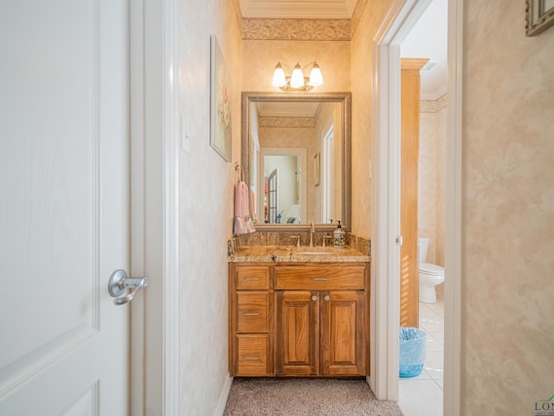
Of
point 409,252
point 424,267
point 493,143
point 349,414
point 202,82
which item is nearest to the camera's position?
point 493,143

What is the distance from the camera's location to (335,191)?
8.00ft

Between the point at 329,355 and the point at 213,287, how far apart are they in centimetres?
101

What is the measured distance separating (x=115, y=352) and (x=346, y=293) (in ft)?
4.85

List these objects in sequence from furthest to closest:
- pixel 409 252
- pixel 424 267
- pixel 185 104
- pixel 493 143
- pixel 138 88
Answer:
pixel 424 267
pixel 409 252
pixel 185 104
pixel 138 88
pixel 493 143

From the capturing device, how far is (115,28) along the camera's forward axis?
0.80 metres

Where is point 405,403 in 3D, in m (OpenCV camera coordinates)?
(0.83, 1.26, 1.71)

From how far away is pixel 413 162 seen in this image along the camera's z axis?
240 centimetres

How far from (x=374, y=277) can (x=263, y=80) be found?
191cm

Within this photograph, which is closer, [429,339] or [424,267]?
[429,339]

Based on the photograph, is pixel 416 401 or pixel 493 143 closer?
pixel 493 143

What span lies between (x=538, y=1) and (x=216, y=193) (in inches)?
56.1

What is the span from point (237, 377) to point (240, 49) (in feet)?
8.78

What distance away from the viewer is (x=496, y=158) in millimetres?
710

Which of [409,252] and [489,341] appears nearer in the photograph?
[489,341]

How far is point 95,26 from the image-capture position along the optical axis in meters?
0.72

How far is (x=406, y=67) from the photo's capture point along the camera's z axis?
2.45 m

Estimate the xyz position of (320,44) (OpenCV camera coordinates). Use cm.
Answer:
(40, -147, 242)

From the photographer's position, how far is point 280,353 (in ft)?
6.31

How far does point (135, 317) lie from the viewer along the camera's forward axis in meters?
0.86

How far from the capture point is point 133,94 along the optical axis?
2.84 ft

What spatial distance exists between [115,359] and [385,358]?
158 centimetres

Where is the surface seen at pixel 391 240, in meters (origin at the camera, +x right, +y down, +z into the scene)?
(0.74, 0.21, 1.70)
